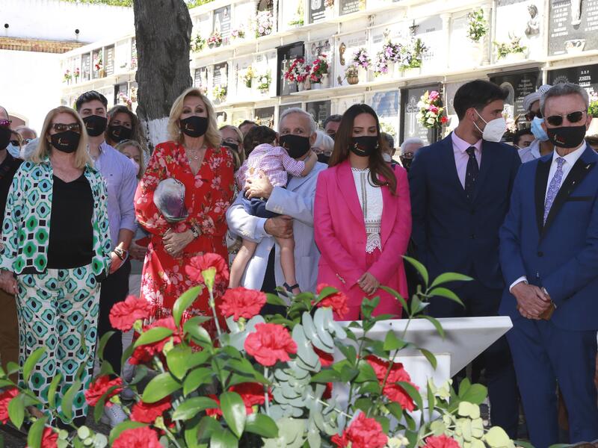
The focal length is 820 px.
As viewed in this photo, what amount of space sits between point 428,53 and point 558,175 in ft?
37.7

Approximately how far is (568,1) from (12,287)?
10264 millimetres

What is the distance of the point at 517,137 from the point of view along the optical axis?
7984 mm

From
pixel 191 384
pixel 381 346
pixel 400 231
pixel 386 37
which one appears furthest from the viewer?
pixel 386 37

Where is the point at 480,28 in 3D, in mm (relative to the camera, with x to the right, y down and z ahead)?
(2975, -3209, 13453)

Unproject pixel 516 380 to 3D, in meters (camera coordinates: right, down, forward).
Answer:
(1.19, 0.86, 4.48)

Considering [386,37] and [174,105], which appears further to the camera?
[386,37]

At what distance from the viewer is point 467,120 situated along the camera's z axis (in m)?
4.41

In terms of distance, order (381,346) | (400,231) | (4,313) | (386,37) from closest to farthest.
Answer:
(381,346), (400,231), (4,313), (386,37)

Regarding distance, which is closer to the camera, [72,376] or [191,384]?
[191,384]

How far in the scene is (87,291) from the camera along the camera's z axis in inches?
179

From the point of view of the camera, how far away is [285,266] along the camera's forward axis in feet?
15.2

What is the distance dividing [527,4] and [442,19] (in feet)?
6.05

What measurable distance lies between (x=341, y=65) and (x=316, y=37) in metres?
1.33

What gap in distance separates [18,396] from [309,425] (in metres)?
0.54

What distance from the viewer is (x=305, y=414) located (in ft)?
5.01

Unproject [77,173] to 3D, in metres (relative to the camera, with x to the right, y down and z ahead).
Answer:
(-1.24, -0.28, 4.57)

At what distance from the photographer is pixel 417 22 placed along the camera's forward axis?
15062 mm

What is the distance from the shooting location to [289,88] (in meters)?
19.1

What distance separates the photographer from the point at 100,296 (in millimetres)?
5273

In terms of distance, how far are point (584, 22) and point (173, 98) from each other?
7429mm

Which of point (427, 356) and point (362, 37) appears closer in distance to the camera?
point (427, 356)

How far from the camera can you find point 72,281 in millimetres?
4477
